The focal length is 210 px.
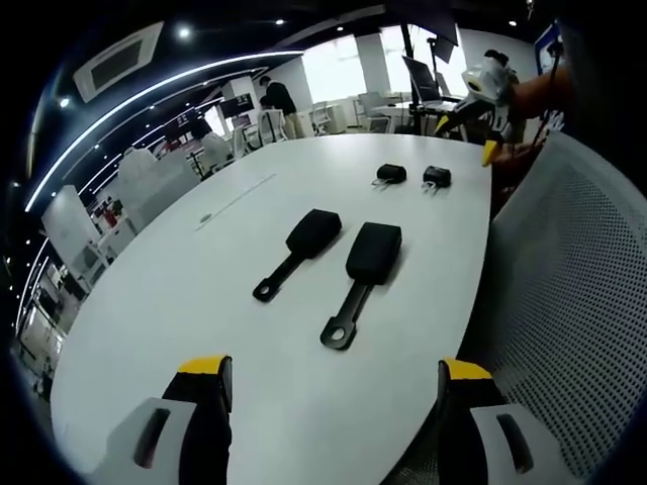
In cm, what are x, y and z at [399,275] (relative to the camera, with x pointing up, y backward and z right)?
(-2.1, -22.8, 7.4)

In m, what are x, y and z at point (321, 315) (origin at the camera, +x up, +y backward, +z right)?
(-0.060, -0.212, -0.011)

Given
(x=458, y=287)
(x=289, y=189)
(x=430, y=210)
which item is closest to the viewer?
(x=458, y=287)

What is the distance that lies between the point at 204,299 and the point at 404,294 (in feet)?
0.858

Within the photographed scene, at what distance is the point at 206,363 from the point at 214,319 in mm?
174

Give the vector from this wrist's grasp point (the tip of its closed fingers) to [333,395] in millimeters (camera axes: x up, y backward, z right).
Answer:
(-58, -37, -3)

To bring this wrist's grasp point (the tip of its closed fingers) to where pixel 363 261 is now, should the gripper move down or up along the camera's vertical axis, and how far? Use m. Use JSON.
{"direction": "up", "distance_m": 0.054}

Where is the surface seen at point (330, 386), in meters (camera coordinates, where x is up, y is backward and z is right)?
(-0.111, -0.159, -0.002)

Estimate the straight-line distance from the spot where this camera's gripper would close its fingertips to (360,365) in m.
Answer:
0.067

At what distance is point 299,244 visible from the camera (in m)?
0.270

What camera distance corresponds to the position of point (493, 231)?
0.251m

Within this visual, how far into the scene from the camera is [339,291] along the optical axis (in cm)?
23.0

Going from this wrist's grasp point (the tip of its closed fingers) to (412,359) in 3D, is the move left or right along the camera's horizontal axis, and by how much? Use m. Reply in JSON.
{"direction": "right", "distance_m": 0.066}

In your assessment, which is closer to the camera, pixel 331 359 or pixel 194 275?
pixel 331 359

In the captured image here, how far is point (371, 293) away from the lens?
22.0cm

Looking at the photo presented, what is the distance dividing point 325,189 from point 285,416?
0.381m

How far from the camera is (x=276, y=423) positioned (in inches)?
5.45

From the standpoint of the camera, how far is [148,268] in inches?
14.50

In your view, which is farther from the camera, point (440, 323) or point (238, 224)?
point (238, 224)

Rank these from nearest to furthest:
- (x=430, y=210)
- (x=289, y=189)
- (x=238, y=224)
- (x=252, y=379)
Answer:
(x=252, y=379), (x=430, y=210), (x=238, y=224), (x=289, y=189)

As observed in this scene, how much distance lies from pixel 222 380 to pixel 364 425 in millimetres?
119

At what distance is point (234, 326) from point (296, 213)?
219mm

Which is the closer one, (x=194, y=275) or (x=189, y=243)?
(x=194, y=275)

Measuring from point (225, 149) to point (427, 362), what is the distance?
2.437 m

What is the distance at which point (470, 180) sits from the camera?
1.142 feet

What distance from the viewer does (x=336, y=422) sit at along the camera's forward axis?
134 mm

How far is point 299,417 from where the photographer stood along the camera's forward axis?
141mm
